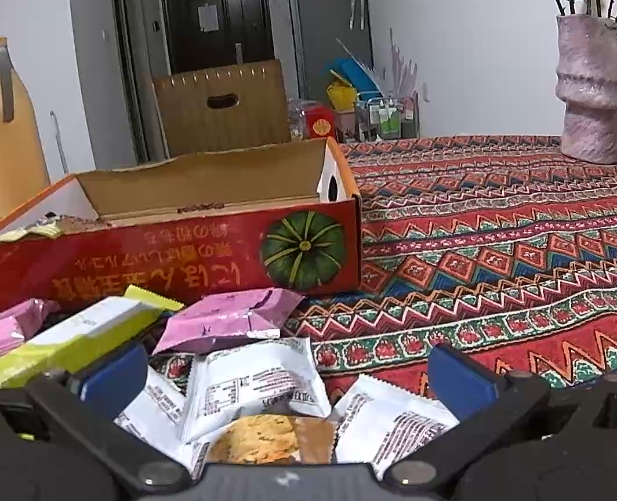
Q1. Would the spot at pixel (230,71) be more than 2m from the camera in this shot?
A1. No

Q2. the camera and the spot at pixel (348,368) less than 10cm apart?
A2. No

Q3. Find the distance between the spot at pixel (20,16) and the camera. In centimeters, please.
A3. 212cm or so.

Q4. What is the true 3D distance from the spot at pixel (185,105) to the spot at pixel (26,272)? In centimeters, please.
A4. approx 100cm

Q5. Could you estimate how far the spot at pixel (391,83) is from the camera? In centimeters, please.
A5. Approximately 244cm.

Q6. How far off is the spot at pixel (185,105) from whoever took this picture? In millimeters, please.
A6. It's roughly 1171mm from the lens.

